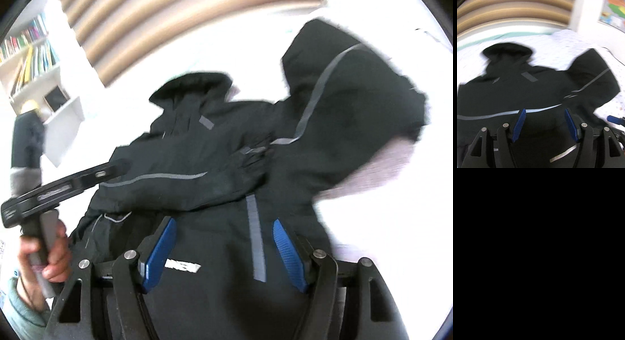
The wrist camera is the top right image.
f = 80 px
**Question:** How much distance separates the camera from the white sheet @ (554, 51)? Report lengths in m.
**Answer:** 0.564m, roughly.

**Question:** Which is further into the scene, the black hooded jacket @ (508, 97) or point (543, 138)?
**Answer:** The black hooded jacket @ (508, 97) is the more distant one.

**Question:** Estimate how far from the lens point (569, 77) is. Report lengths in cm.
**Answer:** About 35.4cm from the camera.

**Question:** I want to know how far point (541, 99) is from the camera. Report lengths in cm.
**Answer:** 26.8cm.

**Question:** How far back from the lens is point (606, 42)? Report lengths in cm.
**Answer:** Close to 54.9cm.

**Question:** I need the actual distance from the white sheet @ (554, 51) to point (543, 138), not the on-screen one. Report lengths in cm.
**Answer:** Around 55.2cm.

